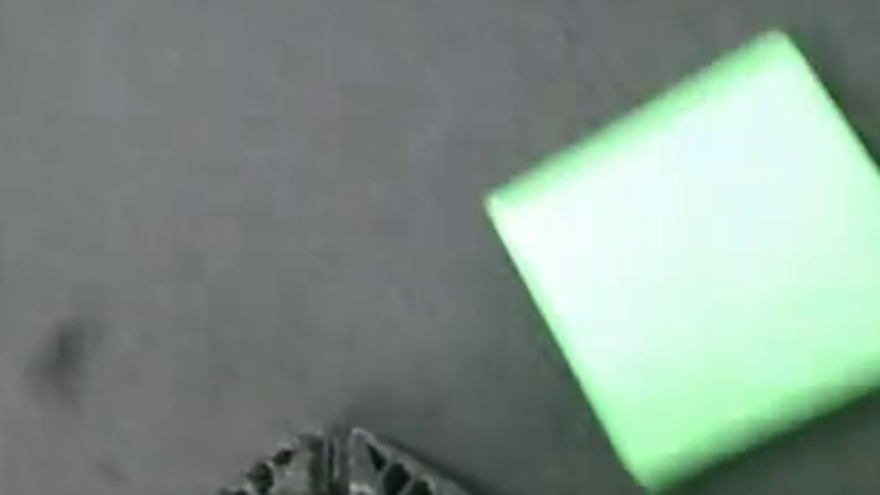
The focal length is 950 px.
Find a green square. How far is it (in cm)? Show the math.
Pixel: (725, 258)
Edge pixels: (642, 106), (813, 415)
Size in pixels = sqrt((813 - 642)^2 + (415 - 106)^2) = 353 px
Physical size ≈ 4.4 cm
Depth = focal length * physical size / size in pixels = 950 * 4.4 / 353 = 11.8 cm
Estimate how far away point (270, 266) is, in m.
0.14
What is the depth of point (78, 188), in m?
0.15
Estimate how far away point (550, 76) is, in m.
0.13
